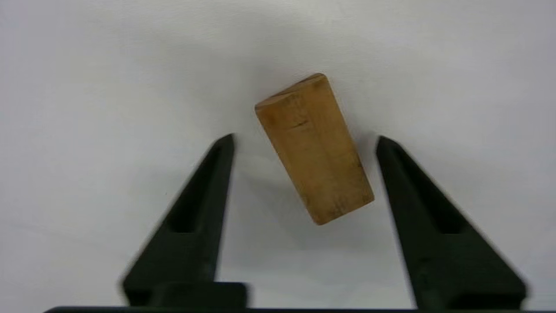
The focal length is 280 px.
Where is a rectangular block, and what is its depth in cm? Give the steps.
Position in the image: (300, 114)
Opposite edges: (285, 166), (349, 134)
Span in the image = sqrt((349 - 285)^2 + (166 - 134)^2) = 72 px
Actual span ≈ 3.1 cm
Distance from the camera = focal length * actual span / span in the image = 280 * 3.1 / 72 = 12.1 cm
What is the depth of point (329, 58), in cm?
12.9
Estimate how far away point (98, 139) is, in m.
0.131
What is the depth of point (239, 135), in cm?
13.8
